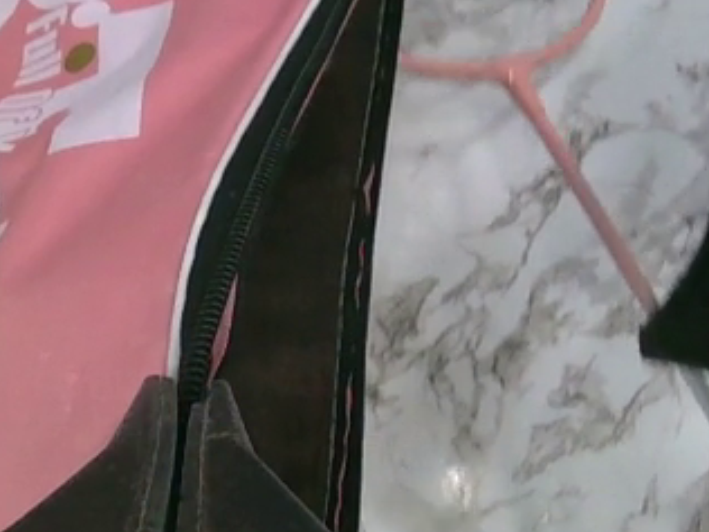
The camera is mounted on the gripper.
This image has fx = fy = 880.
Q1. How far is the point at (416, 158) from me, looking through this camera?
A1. 45.1cm.

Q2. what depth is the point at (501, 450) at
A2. 42.0cm.

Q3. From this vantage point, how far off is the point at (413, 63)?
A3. 46.7cm.

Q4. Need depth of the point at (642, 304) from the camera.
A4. 46.9cm.

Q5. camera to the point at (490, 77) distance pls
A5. 48.2cm.

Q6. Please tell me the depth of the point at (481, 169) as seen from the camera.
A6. 46.2cm.

